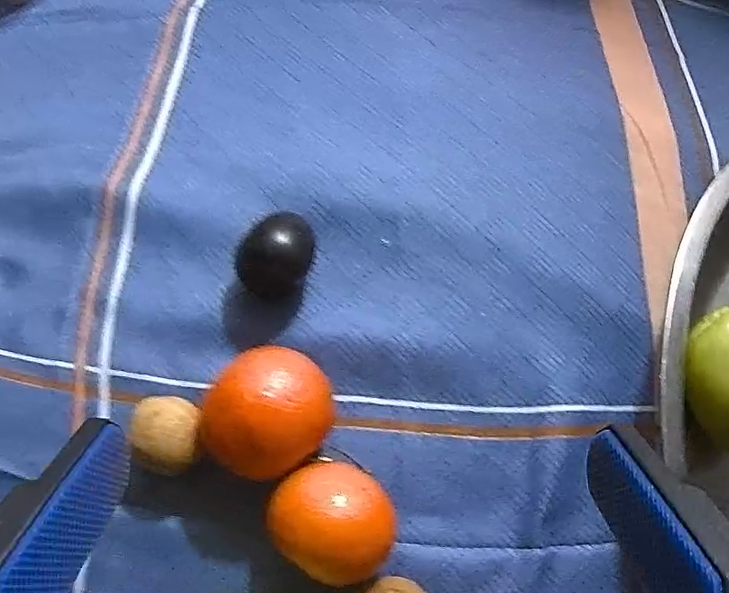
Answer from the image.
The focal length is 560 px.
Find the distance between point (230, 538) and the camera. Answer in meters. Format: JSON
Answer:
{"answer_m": 0.154}
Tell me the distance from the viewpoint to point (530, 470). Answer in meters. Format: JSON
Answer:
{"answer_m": 0.162}
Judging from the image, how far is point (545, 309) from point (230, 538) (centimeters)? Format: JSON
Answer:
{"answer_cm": 12.4}
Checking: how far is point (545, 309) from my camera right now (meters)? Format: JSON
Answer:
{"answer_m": 0.177}
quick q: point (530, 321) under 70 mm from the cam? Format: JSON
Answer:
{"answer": false}
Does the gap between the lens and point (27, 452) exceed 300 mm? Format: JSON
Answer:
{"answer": false}
